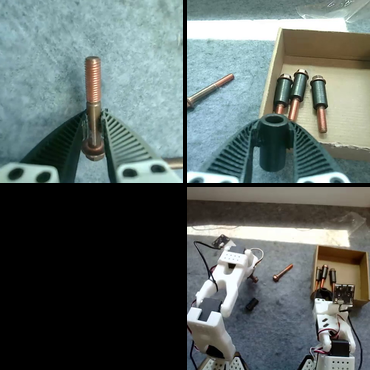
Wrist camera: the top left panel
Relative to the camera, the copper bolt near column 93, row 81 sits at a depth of eleven centimetres.
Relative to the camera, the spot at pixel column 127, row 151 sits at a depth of nine centimetres.
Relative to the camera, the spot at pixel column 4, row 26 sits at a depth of eleven centimetres.
